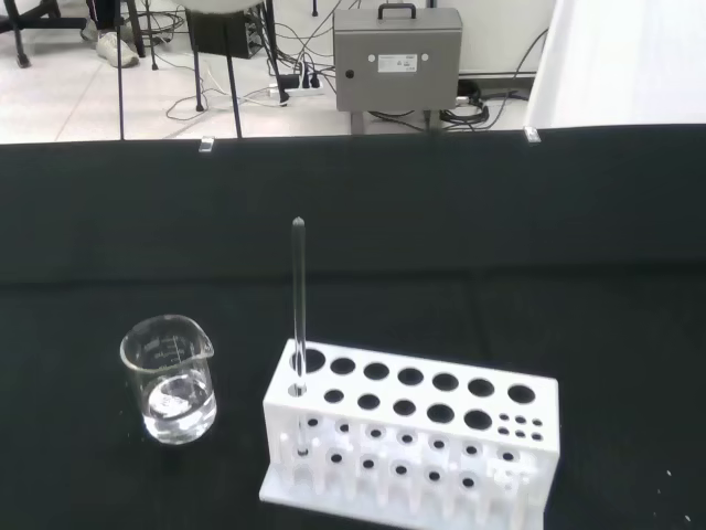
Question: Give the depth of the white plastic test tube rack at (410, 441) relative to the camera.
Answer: 0.532 m.

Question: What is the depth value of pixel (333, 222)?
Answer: 0.861 m.

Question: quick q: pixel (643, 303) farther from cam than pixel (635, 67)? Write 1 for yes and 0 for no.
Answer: 0

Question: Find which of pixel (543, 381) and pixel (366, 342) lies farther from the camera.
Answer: Pixel (366, 342).

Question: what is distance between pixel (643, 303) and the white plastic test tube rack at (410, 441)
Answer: 0.358 m.

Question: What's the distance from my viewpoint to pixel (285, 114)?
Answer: 2.767 m.

